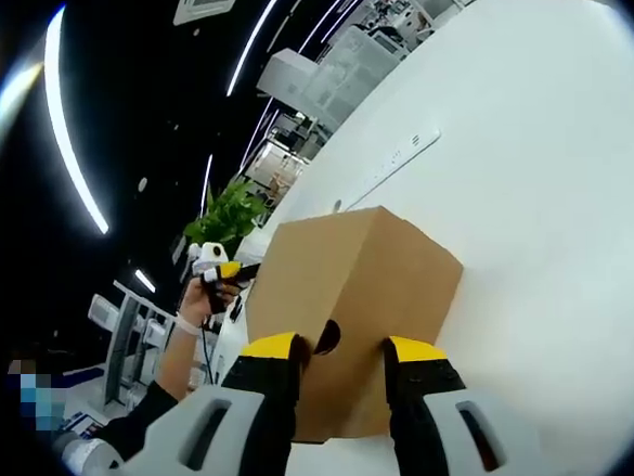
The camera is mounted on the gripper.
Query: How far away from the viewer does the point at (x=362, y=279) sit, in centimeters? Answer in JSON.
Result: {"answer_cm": 11.3}
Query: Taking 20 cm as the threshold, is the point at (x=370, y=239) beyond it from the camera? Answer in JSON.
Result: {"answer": false}
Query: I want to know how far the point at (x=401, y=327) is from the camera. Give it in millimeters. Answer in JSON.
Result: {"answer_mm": 126}
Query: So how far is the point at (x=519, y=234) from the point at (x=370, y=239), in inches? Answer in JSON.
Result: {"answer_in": 4.6}
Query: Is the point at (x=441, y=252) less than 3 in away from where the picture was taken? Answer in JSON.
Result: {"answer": false}
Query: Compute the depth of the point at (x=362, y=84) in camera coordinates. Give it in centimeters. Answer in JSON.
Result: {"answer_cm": 79.5}
